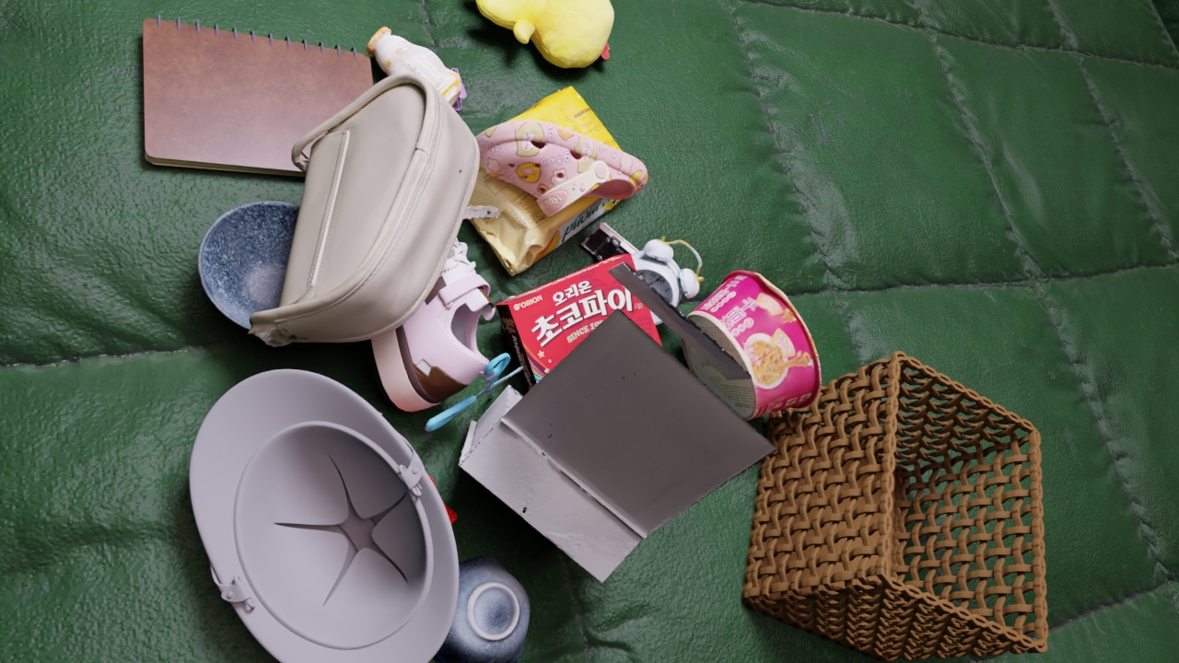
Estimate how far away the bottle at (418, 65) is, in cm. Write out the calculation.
Opposite edges: (367, 42), (466, 94)
True size: about 12.6 cm
Size in the image = sqrt((466 - 367)^2 + (94 - 42)^2) = 112 px
Focal length: about 850 px
Distance = focal length * true size / size in the image = 850 * 12.6 / 112 = 95.6 cm
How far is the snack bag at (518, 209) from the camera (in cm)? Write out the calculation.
Opposite edges: (472, 225), (608, 129)
True size: about 19.4 cm
Size in the image = sqrt((608 - 472)^2 + (225 - 129)^2) = 166 px
Distance = focal length * true size / size in the image = 850 * 19.4 / 166 = 99.3 cm
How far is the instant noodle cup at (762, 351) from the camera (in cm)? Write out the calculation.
Opposite edges: (705, 298), (809, 403)
True size: about 17.0 cm
Size in the image = sqrt((809 - 705)^2 + (403 - 298)^2) = 148 px
Distance = focal length * true size / size in the image = 850 * 17.0 / 148 = 97.6 cm
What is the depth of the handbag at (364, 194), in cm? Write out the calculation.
Opposite edges: (407, 74), (339, 342)
True size: about 24.7 cm
Size in the image = sqrt((407 - 339)^2 + (342 - 74)^2) = 276 px
Distance = focal length * true size / size in the image = 850 * 24.7 / 276 = 76.1 cm
